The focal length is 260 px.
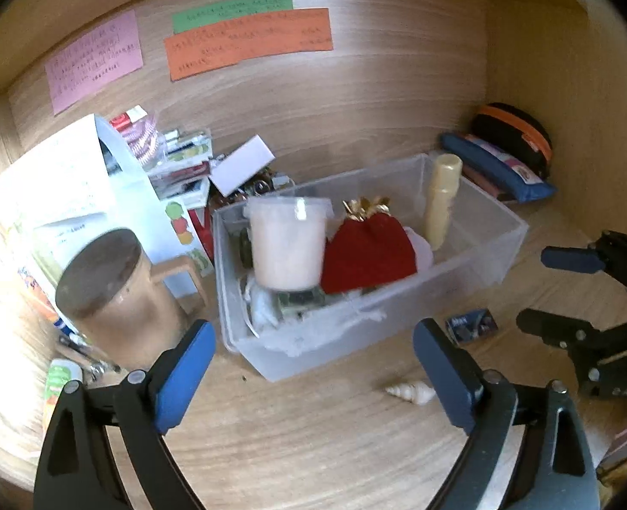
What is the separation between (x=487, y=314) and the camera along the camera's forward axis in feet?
0.66

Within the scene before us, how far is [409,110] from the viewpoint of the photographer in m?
0.36

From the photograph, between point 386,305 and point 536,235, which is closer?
point 386,305

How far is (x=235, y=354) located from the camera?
0.21 m

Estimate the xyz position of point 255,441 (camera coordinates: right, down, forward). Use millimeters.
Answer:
(-43, 138, 157)

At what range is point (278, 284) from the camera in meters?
0.19

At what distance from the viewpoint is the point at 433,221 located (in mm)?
241

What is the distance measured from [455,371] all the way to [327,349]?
12.6 centimetres

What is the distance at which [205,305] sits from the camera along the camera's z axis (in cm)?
21.0

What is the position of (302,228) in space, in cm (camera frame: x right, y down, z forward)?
(-0.7, -1.8, 18.0)

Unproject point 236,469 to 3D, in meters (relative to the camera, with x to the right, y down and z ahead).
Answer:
(-0.056, 0.156, 0.140)

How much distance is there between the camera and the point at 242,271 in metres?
0.24

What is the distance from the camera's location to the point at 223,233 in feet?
0.79

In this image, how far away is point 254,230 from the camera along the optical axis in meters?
0.18

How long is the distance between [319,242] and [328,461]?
0.528 ft

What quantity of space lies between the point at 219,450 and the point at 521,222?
12.32 inches

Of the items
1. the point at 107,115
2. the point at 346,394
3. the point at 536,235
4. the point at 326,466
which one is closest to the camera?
the point at 326,466

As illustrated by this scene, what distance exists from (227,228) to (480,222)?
10.37 inches

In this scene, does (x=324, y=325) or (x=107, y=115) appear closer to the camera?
(x=324, y=325)

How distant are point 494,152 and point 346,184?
25.6 cm

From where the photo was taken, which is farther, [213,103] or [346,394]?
[213,103]

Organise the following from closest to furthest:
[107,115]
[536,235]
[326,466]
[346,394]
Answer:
[326,466]
[346,394]
[107,115]
[536,235]

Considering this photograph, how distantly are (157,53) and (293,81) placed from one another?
0.595 feet
